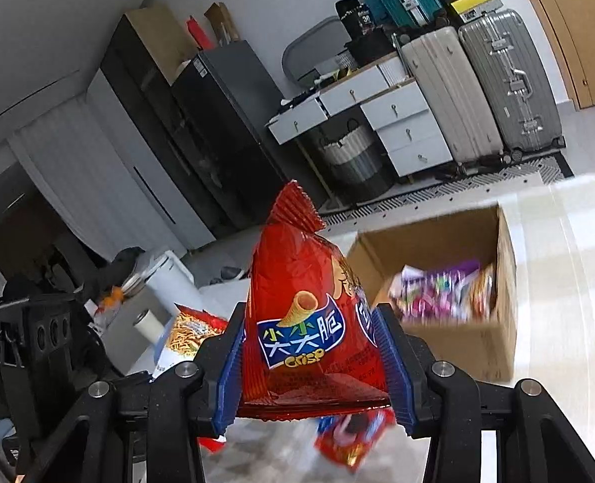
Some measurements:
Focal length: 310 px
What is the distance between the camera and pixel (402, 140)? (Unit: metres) 1.738
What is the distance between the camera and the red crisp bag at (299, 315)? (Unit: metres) 0.087
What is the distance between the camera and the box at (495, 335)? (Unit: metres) 0.210
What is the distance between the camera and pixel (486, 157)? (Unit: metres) 1.501
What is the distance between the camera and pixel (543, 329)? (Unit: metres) 0.254
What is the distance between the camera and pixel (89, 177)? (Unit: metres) 3.180
